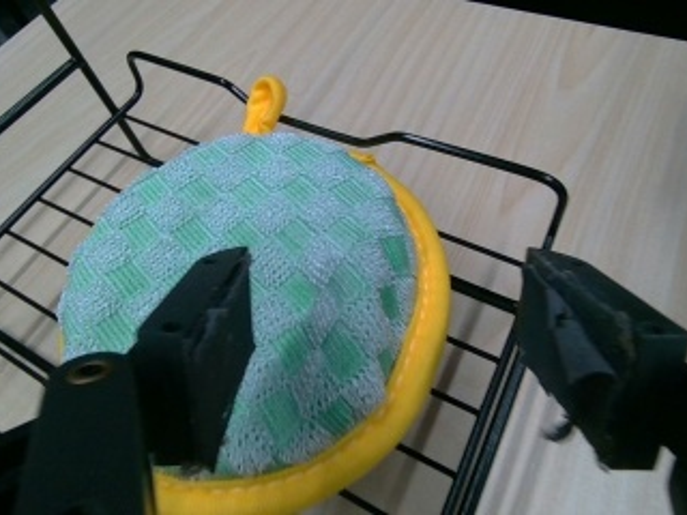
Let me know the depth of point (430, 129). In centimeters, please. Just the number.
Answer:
23.4
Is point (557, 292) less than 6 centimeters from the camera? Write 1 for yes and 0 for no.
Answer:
0
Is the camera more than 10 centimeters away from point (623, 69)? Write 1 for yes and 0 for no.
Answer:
1
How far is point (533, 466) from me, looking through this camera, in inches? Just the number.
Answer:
6.0
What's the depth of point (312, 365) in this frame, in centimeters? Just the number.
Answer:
11.1
